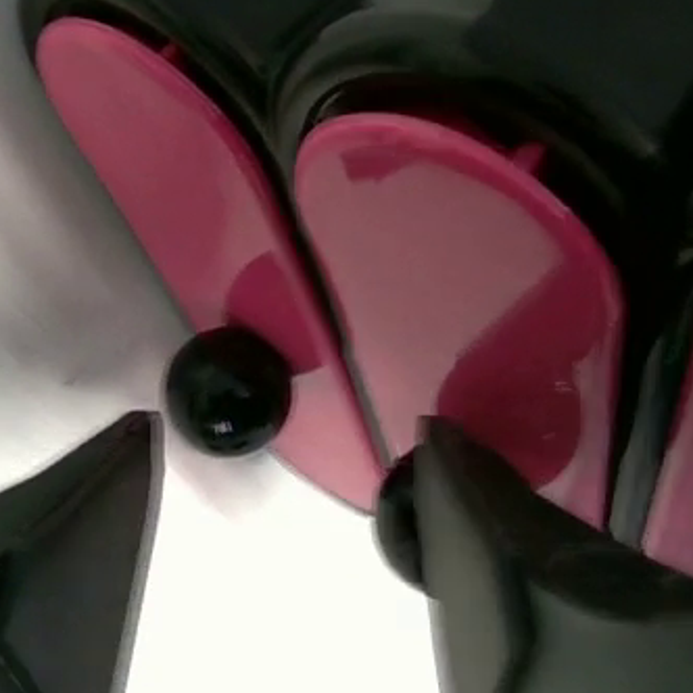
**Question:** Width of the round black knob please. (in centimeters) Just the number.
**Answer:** 3

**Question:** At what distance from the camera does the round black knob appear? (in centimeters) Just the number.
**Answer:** 18

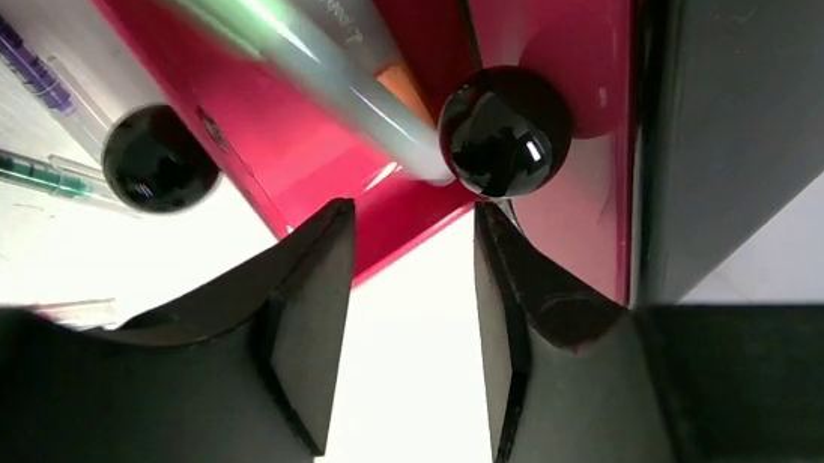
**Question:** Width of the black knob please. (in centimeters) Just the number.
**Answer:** 3

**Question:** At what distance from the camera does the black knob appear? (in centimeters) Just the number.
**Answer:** 13

